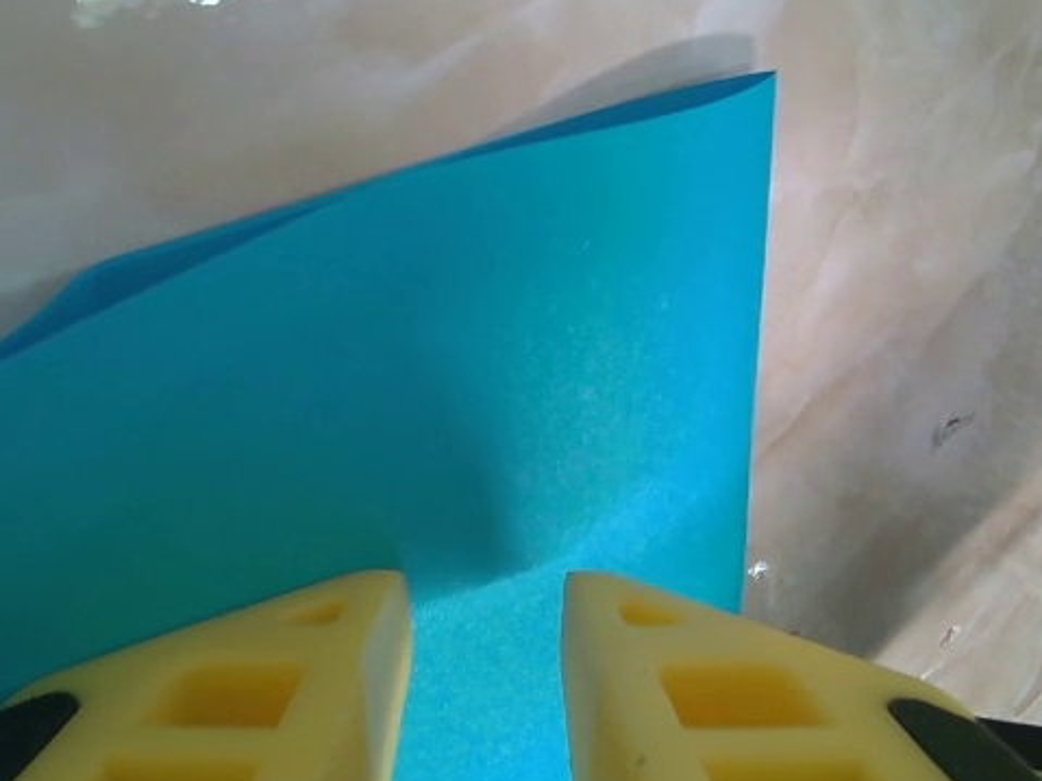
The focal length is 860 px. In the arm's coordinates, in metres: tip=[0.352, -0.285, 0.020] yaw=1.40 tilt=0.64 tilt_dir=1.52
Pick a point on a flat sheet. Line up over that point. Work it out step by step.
Flat sheet: at (447, 333)
Where the gripper would land: (464, 593)
Gap right in the picture ≈ -0.003 m
Gap up in the picture ≈ 0.033 m
Picture right, in the arm's axes = (cos(yaw), sin(yaw)) = (cos(1.40), sin(1.40)) = (0.170, 0.985)
Picture up, in the arm's axes = (-sin(yaw), cos(yaw)) = (-0.985, 0.170)
Move = gap right · picture right + gap up · picture up = -0.003 · (0.170, 0.985) + 0.033 · (-0.985, 0.170) = (-0.033, 0.003) m
Goal = tip + move = (0.352, -0.285) + (-0.033, 0.003) = (0.319, -0.282) m
Length of the move = √((-0.033)² + 0.003²) = 0.033 m
Lined up before the move (within 0.02 m)? 0.033 ≥ 0.02, so no
